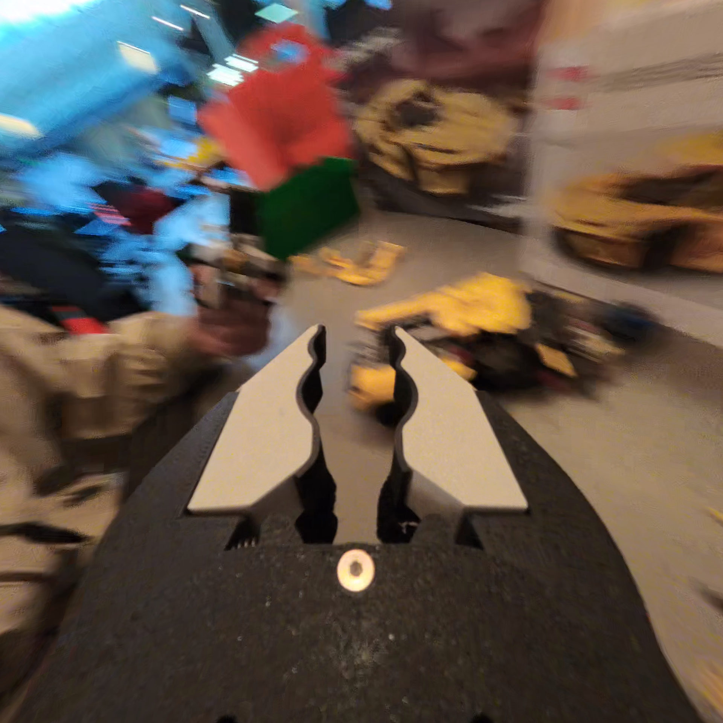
1. What's the distance to the point at <341, 390> from the camera position (cm)?
Around 34.6cm
2. between the point at <555, 160> and the grey table @ <586, 450> which is further from camera
The point at <555, 160>
3. In three-dimensional space, how far apart are the blurred yellow model @ <469, 309> and the grey table @ <586, 450> (cm)?
Around 13.3cm
4. the depth at the blurred yellow model @ <469, 309> (cm)?
Around 25.3cm
5. Quick sanity check: the point at <164, 78> more than 300cm out from the camera? Write 1 for yes and 0 for no.
1
6. Depth difference? the point at <121, 156> vs. the point at <657, 444>. Report lengths in cm.
Around 455.7cm
7. Distance between the point at <29, 368> and the point at <341, 390> please
Report lengths in cm.
Around 36.7cm
